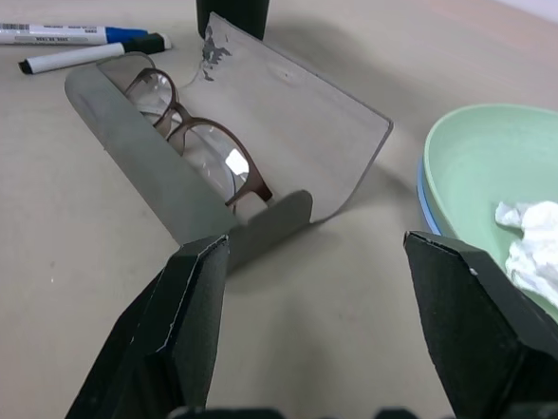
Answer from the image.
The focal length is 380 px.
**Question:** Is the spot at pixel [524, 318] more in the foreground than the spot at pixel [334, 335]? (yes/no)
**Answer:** Yes.

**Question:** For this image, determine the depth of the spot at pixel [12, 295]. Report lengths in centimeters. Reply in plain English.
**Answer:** The camera is 14 centimetres from the spot at pixel [12, 295].

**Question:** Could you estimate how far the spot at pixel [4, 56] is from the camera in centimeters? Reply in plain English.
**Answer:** 26 centimetres, roughly.

